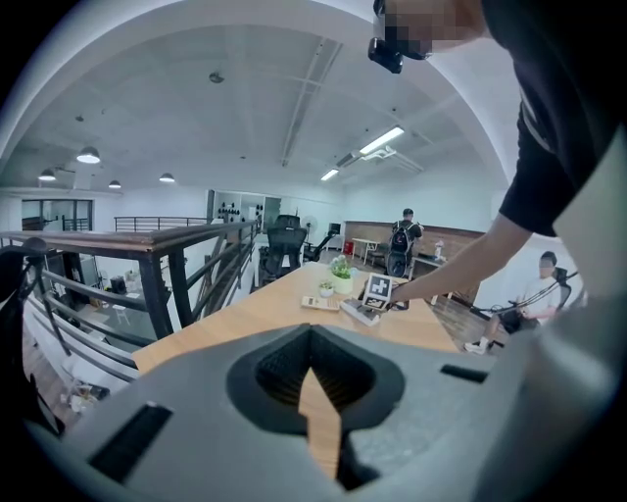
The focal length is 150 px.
distance camera to pixel (277, 225) (m) = 1.73
line length pixel (235, 137) to pixel (431, 183) (m) = 5.33
Euclidean distance pixel (315, 189) to pixel (374, 324) (m) = 5.91
distance camera to pixel (235, 137) (m) = 3.39
depth at pixel (431, 183) (m) = 2.71
pixel (374, 324) z-depth (m) = 0.47
